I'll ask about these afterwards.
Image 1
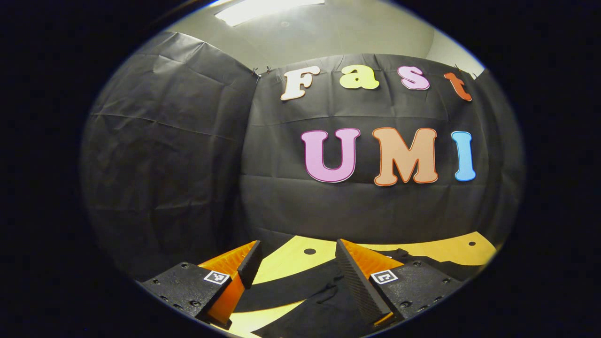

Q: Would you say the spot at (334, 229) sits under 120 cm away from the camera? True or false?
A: True
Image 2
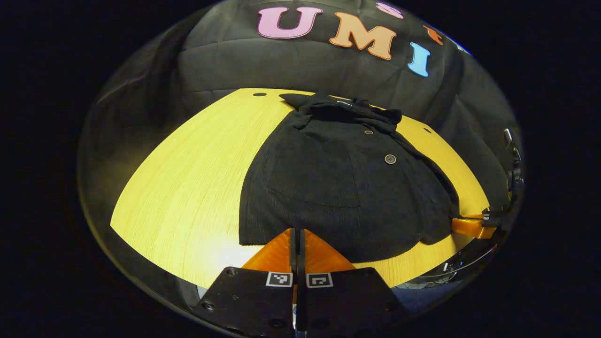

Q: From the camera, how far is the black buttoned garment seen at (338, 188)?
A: It's 17.7 cm away.
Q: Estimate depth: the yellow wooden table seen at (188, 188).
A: 15.1 cm or so.
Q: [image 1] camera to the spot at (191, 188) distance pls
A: I'd say 53.9 cm.
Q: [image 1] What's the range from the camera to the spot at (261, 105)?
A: Its depth is about 91.0 cm.
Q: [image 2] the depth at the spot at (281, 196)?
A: 15.8 cm.
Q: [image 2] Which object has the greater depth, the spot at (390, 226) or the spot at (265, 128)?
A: It's the spot at (265, 128).
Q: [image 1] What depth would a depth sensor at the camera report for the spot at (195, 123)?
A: The depth is 55.2 cm.
